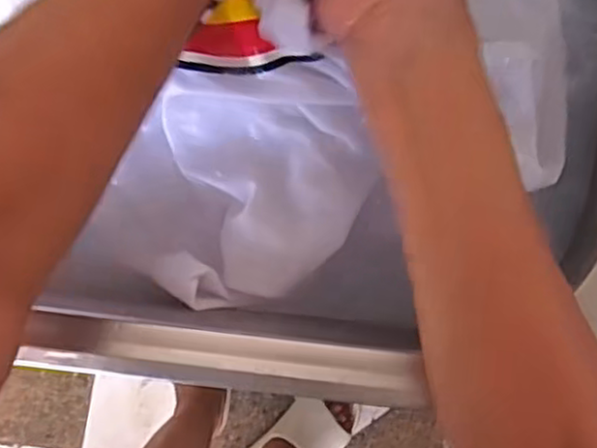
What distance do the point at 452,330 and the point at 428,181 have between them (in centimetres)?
6.7

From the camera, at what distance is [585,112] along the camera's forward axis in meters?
0.378

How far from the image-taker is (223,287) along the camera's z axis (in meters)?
0.374

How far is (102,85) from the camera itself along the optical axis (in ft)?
0.901

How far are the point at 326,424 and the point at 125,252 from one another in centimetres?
80.7

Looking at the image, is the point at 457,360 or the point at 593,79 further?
the point at 593,79

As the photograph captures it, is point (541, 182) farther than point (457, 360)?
Yes

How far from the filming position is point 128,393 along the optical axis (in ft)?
3.848

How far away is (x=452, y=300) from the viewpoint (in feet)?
0.978

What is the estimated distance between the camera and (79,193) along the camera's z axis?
0.926 ft

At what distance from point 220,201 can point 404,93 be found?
125mm

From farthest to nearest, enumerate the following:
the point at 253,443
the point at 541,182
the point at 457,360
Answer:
1. the point at 253,443
2. the point at 541,182
3. the point at 457,360

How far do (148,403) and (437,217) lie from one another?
0.971 meters

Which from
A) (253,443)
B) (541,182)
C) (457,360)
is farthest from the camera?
(253,443)

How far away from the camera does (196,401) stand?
1052 millimetres

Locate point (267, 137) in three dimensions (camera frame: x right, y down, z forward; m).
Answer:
(-0.014, -0.044, 0.373)

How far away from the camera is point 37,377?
1.169 meters

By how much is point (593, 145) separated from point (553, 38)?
0.064m

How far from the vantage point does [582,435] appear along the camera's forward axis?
26.5 centimetres

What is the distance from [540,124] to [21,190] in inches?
10.37

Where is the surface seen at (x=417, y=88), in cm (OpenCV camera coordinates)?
(5.3, -5.8, 30.0)

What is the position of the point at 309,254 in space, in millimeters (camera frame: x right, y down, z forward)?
(8, 17, 373)
